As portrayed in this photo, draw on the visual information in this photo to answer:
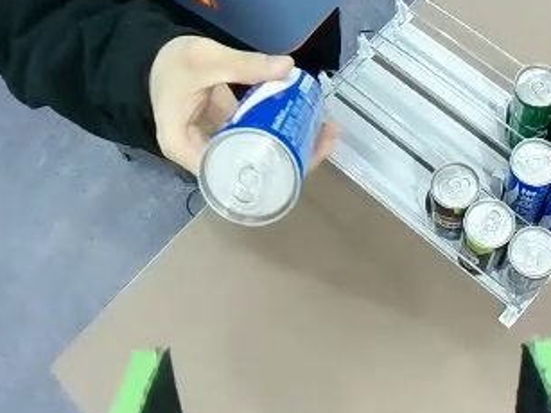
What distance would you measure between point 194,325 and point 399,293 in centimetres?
24.9

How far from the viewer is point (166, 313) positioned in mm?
787

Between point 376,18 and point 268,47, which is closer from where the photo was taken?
point 268,47

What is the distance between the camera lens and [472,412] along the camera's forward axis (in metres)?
0.670

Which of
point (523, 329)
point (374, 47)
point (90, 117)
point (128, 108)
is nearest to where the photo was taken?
point (128, 108)

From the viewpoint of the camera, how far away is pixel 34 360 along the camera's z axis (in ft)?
5.801

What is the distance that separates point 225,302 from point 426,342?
0.243 meters

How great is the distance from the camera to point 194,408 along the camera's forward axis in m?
0.742

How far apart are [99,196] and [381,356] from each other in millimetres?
1362

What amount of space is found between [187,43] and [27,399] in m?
1.582

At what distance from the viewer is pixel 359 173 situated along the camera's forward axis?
784mm

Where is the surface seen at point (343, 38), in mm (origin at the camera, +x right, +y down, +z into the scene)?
(204, -511, 1913)

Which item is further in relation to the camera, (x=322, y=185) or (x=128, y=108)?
(x=322, y=185)

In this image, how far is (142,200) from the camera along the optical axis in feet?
6.106

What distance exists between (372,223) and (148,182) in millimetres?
1216

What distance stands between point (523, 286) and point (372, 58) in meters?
0.369

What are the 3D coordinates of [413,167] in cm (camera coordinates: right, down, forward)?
(16.7, -4.6, 77.0)

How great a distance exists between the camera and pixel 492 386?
26.51 inches

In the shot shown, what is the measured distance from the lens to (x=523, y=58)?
2.578 ft

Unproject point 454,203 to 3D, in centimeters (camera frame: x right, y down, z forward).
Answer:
(17.8, -0.2, 62.4)

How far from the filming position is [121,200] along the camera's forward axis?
1.874m

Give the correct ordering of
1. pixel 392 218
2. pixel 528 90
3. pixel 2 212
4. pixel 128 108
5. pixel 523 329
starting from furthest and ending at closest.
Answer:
pixel 2 212, pixel 392 218, pixel 523 329, pixel 528 90, pixel 128 108

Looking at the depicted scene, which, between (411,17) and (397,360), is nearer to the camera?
(397,360)
